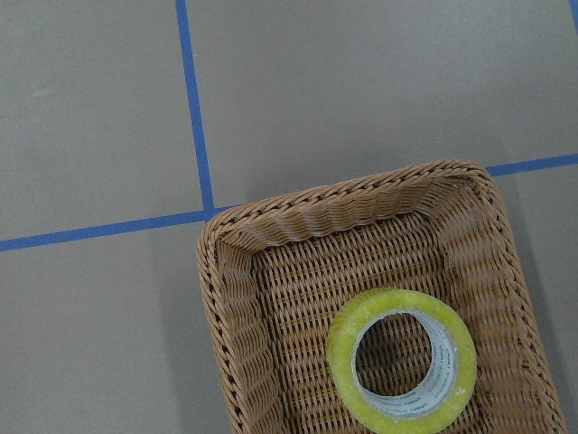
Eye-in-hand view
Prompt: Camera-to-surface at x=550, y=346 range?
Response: 39.2 centimetres.

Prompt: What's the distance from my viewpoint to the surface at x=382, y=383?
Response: 37.2 centimetres.

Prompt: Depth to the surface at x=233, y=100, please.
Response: 41.5 centimetres.

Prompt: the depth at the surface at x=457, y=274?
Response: 37.5 centimetres.

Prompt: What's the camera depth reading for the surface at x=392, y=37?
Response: 42.8 centimetres.

